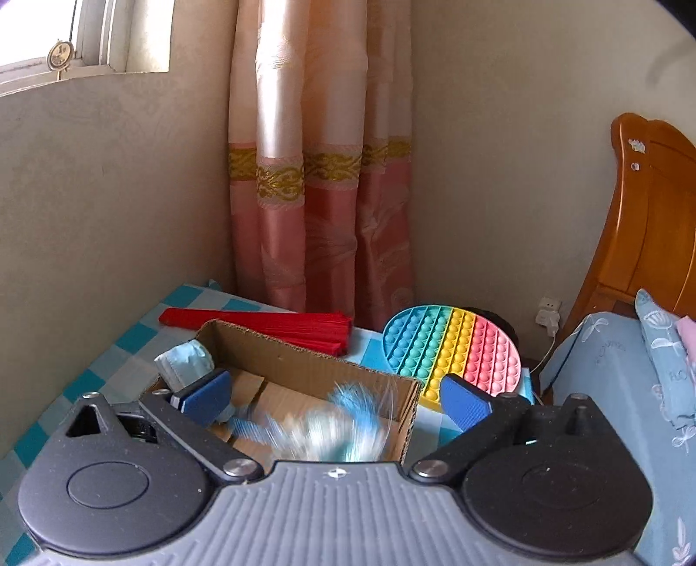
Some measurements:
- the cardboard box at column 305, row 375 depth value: 32.6 centimeters
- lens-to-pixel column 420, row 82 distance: 77.5 centimeters
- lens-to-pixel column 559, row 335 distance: 94.5 centimeters
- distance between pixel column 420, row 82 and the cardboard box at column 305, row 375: 88.4 centimeters
